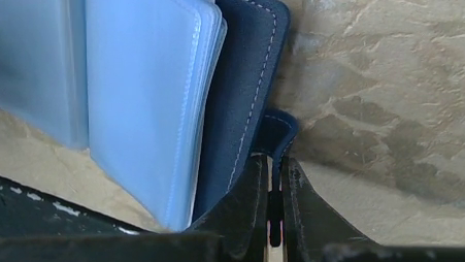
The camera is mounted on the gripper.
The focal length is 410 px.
The navy bifold card holder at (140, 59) within 100 millimeters of the fingers' ends? Answer in JSON. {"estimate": true}
